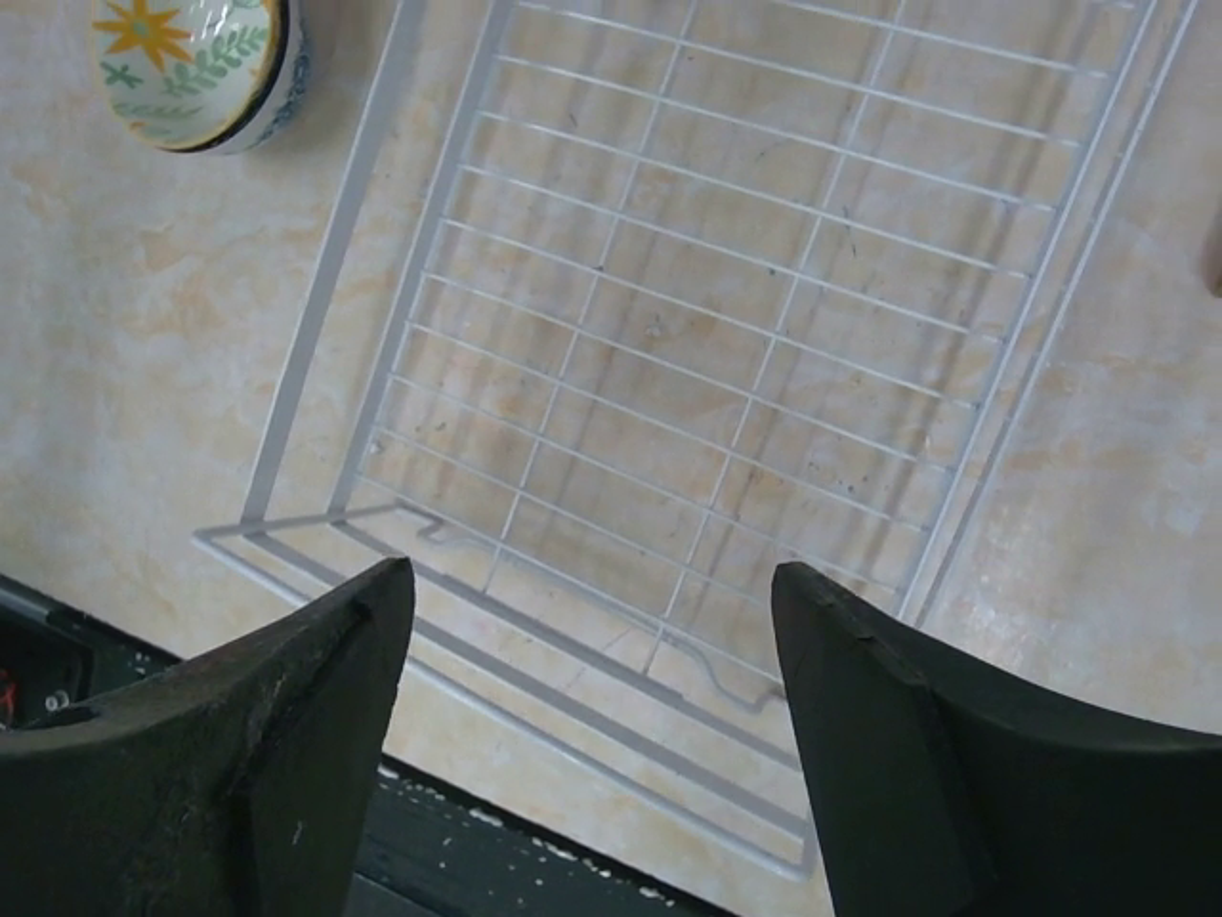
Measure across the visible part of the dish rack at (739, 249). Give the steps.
Real size ≈ 37.5 cm
Edge pixels: (347, 164), (1004, 445)
Size in the image = √((1004 - 347)² + (445 - 164)²) = 715 px
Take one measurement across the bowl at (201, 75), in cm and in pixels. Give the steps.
Real size ≈ 11.2 cm
Edge pixels: (98, 76), (308, 76)
Size in the image = 308 - 98 = 210 px
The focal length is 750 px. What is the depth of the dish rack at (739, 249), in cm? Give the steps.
Distance from the camera = focal length × real size / size in the image = 750 × 37.5 / 715 = 39.3 cm
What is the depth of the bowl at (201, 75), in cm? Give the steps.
Distance from the camera = focal length × real size / size in the image = 750 × 11.2 / 210 = 40.0 cm
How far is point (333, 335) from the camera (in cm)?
43.0
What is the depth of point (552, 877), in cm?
39.0
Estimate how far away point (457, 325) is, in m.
0.406
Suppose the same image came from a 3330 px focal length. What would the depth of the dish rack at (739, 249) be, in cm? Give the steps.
Distance from the camera = focal length × real size / size in the image = 3330 × 37.5 / 715 = 174.7 cm
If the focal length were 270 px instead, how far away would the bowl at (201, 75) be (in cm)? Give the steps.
Distance from the camera = focal length × real size / size in the image = 270 × 11.2 / 210 = 14.4 cm
